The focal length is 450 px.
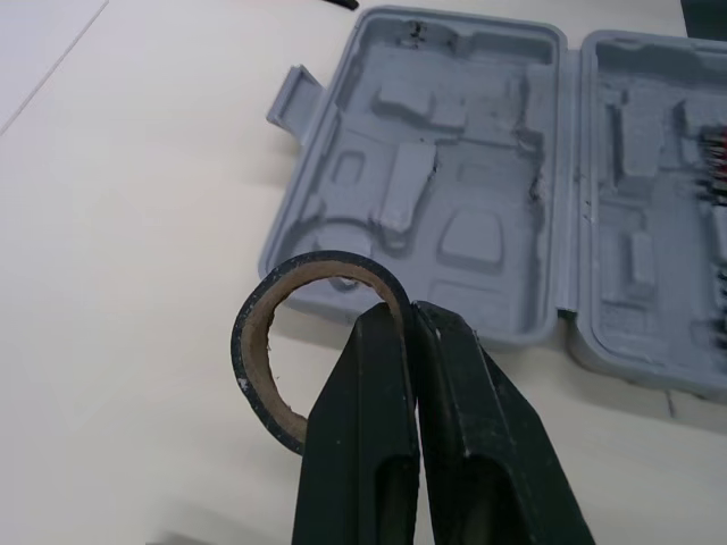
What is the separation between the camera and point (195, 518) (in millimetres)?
160

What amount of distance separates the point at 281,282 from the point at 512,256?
13.9 centimetres

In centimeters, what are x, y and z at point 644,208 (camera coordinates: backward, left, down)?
(-21.0, -13.1, -3.2)

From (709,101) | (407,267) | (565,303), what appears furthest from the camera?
(709,101)

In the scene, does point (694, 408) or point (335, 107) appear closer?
point (694, 408)

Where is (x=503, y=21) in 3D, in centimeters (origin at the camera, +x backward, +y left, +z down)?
(-25.4, -7.8, -14.5)

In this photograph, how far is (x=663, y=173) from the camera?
0.220 metres

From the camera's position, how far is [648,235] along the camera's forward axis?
194 mm

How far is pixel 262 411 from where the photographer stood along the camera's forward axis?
8.5 centimetres

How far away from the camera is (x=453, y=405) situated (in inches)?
2.49

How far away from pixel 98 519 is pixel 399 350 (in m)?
0.153

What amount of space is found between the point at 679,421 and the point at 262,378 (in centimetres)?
16.5

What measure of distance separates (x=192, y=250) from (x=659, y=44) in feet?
0.881

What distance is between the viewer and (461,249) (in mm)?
199

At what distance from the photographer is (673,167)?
218mm

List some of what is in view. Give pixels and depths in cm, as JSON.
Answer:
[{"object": "tool case", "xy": [454, 170], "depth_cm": 22.5}, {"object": "tape roll", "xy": [322, 262], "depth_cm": 8.8}]

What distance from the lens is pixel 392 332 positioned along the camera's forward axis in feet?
0.262

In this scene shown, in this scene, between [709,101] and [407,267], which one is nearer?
[407,267]
